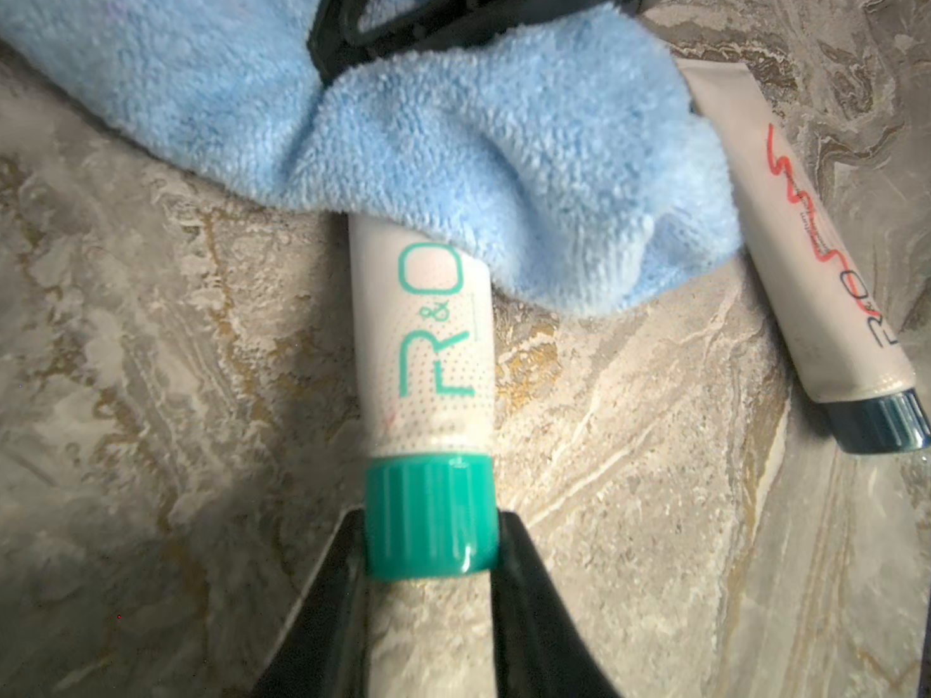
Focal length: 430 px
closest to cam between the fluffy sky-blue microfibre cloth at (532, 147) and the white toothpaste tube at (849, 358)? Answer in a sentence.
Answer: Between the fluffy sky-blue microfibre cloth at (532, 147) and the white toothpaste tube at (849, 358), the lens is nearest to the fluffy sky-blue microfibre cloth.
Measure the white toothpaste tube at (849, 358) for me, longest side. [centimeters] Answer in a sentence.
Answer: End to end, the white toothpaste tube at (849, 358) spans about 17.0 centimeters.
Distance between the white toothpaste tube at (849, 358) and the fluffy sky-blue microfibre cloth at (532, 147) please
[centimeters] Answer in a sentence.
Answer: The distance separating the white toothpaste tube at (849, 358) and the fluffy sky-blue microfibre cloth at (532, 147) is roughly 15.5 centimeters.
